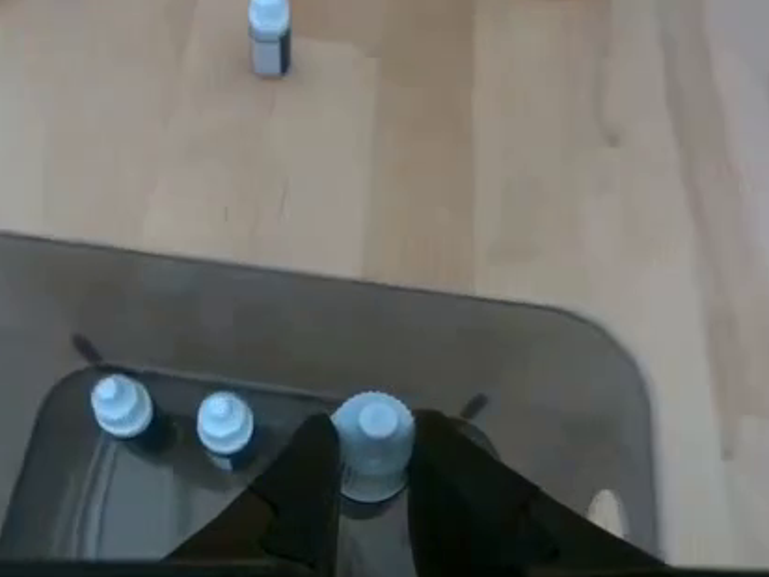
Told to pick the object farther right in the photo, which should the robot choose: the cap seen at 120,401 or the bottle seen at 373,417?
The bottle.

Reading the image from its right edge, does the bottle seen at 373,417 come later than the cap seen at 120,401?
No.

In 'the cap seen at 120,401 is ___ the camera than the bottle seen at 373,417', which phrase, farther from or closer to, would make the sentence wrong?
Closer to.

